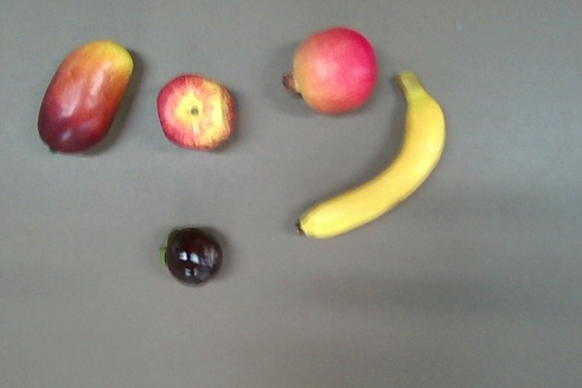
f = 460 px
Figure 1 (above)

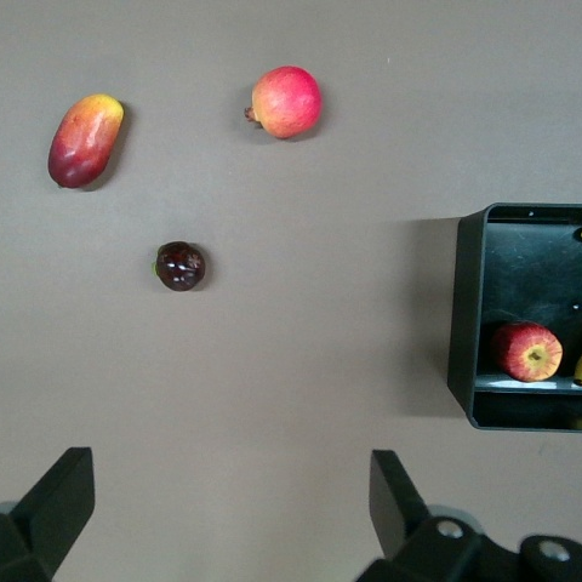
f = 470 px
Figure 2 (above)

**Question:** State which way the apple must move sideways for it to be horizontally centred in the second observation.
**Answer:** left

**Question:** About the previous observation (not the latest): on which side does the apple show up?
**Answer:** left

